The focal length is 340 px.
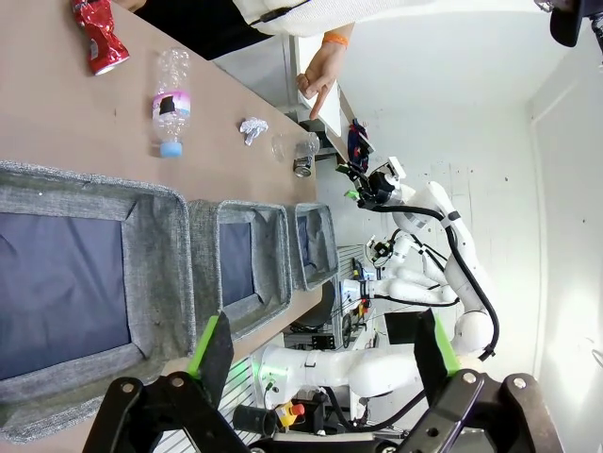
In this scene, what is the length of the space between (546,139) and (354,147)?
2.132 metres

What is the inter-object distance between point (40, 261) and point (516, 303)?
4161 millimetres

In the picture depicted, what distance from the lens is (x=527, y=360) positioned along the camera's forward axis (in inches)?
128.33

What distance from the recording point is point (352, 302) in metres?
2.201

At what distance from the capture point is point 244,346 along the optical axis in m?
0.687

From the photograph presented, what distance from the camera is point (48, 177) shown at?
0.766ft

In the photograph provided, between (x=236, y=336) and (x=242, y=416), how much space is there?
50.2cm

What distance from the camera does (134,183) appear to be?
325 millimetres

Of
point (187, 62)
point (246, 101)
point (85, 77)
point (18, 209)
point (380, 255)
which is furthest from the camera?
point (380, 255)

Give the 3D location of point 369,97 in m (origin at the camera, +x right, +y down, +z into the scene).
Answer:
(0.713, -1.465, 3.502)

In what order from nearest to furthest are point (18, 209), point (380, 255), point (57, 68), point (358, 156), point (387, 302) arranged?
1. point (18, 209)
2. point (57, 68)
3. point (380, 255)
4. point (358, 156)
5. point (387, 302)

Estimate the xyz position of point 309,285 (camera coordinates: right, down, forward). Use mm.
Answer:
(13, 141, 894)

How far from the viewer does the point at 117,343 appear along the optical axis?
1.219ft

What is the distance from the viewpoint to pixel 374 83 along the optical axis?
313.1cm

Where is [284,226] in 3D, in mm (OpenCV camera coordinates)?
(-45, -10, 740)

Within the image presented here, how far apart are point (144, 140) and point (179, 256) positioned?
184 millimetres

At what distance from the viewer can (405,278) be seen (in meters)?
2.354

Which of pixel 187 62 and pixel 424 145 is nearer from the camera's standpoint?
pixel 187 62

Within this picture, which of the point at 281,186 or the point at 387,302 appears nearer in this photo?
the point at 281,186

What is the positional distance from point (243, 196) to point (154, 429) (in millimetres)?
655

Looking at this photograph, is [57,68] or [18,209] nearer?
[18,209]

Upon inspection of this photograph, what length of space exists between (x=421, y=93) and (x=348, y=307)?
8.077 feet

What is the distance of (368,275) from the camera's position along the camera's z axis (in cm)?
245.3
